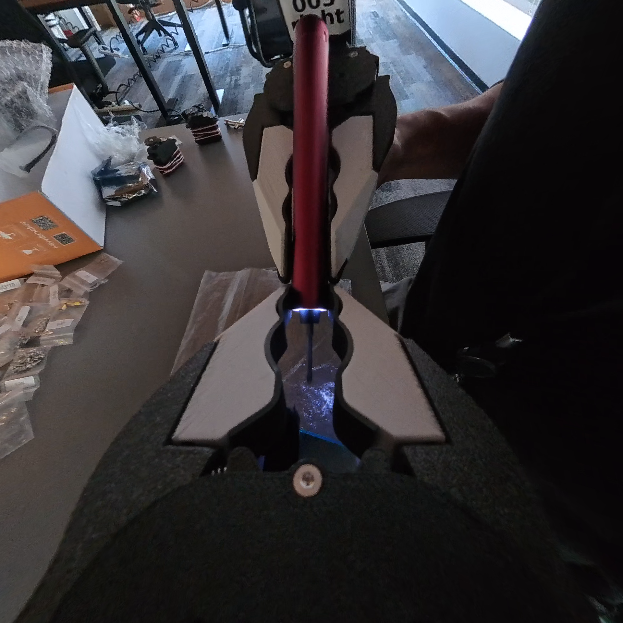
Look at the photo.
Looking at the spot at (x=533, y=151) and the spot at (x=1, y=4), what sits nearer the lens is the spot at (x=533, y=151).
The estimated depth of the spot at (x=120, y=183) from the camera is 0.39 metres.
The distance from the camera to the spot at (x=210, y=37) is 3.21 metres.
